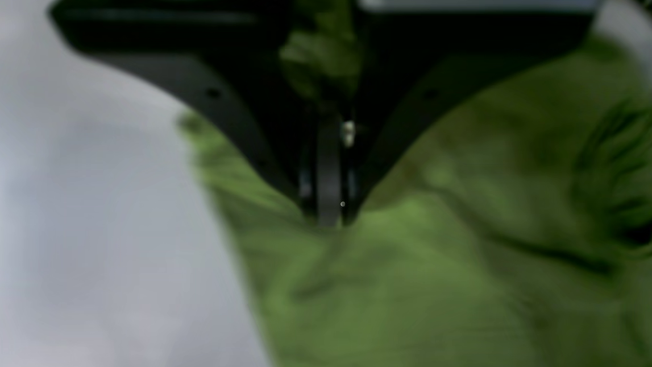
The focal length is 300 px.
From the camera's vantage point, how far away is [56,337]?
120 millimetres

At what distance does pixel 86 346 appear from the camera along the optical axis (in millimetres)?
122

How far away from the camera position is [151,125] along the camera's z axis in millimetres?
125

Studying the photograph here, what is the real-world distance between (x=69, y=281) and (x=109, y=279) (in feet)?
0.047

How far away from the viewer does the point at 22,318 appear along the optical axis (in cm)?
11.7

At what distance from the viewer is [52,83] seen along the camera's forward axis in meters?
0.118

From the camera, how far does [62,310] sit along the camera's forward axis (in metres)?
0.120

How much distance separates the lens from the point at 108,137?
0.124 meters

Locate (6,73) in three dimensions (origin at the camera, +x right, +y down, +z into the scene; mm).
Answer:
(-124, -43, 115)

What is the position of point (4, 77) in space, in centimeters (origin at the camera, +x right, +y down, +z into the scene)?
(-12.5, -4.1, 11.5)

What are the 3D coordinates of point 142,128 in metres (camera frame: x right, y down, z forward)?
(-0.075, -0.023, 0.125)

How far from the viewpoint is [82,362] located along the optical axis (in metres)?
0.121

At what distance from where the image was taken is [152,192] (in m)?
0.130
